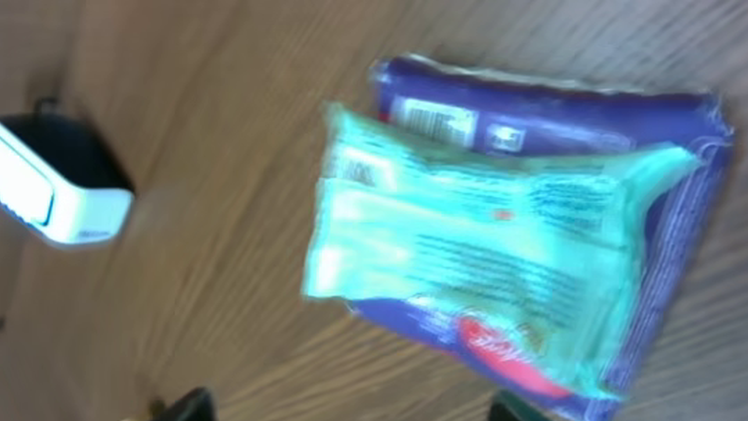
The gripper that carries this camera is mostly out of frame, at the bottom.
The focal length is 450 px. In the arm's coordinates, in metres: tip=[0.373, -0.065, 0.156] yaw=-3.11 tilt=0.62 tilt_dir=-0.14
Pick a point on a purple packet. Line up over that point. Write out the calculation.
Purple packet: at (493, 111)
Where the gripper would land: (506, 264)
Offset right in the image ≈ -0.017 m
Offset up in the image ≈ 0.058 m
Image right, in the arm's axes = (cos(yaw), sin(yaw)) = (cos(-3.11), sin(-3.11)) = (-1.000, -0.032)
Image up, in the arm's axes = (-sin(yaw), cos(yaw)) = (0.032, -1.000)
Move = offset right * image right + offset up * image up = -0.017 * (-1.000, -0.032) + 0.058 * (0.032, -1.000) = (0.019, -0.057) m
New position = tip + move = (0.373, -0.065) + (0.019, -0.057) = (0.392, -0.122) m
Distance to move = sqrt(0.019^2 + (-0.057)^2) = 0.060 m
Lined up before moving (within 0.02 m)? 0.060 >= 0.02, so no
